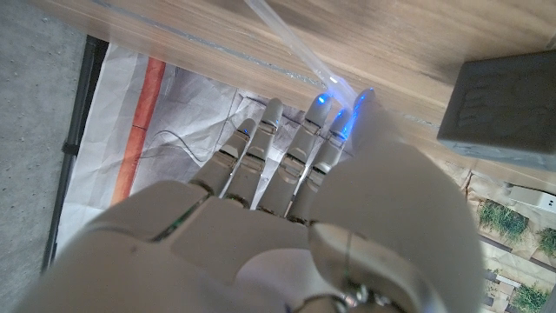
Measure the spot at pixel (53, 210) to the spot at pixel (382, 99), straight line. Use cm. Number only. 79.7
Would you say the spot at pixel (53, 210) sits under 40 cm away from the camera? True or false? false
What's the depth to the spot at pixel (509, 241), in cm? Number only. 67.4
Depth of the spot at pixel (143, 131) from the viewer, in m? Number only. 0.514
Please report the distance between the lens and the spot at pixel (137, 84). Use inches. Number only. 19.5
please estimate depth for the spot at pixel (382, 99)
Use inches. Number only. 10.3
